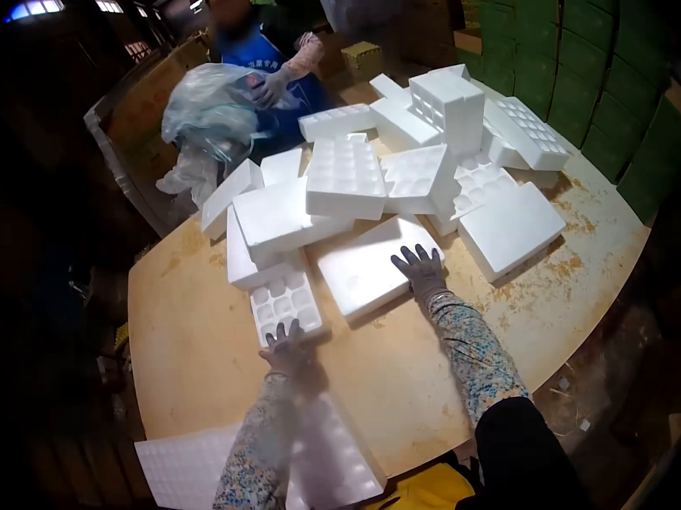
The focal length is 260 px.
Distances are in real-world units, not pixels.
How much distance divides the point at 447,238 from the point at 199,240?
95.0cm

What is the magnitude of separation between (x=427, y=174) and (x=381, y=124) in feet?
1.154

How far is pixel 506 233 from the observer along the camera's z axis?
23.31 inches

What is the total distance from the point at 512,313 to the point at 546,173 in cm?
52.7

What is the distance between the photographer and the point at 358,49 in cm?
186.5

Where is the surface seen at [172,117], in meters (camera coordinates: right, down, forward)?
(-0.702, -0.570, 0.817)

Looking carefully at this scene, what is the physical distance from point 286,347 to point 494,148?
0.788 meters

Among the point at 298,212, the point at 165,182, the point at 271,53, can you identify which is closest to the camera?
the point at 298,212

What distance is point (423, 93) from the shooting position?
0.617 m

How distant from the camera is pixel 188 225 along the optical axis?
107.3 centimetres

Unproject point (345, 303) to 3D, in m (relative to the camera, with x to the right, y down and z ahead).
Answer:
(0.013, 0.117, 0.619)

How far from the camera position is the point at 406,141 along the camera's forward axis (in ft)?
2.474

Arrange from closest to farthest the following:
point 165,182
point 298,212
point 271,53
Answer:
point 298,212 < point 271,53 < point 165,182

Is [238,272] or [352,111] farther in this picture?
[352,111]

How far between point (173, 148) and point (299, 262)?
1.103m

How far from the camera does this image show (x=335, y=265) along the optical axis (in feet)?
2.263

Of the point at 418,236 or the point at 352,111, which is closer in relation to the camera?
the point at 418,236

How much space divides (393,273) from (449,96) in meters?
0.490

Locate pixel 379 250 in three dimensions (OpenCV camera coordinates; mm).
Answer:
(99, -11, 666)

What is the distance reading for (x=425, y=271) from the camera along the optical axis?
0.570 metres

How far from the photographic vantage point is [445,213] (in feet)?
2.142

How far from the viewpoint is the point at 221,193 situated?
0.916 meters

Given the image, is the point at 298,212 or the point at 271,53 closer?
the point at 298,212
